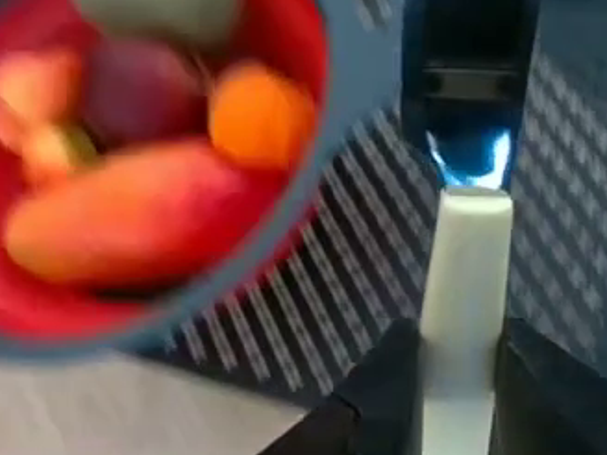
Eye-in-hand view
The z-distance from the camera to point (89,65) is 0.247 m.
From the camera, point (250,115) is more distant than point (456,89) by 0.141 m.
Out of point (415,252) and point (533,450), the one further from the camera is point (415,252).
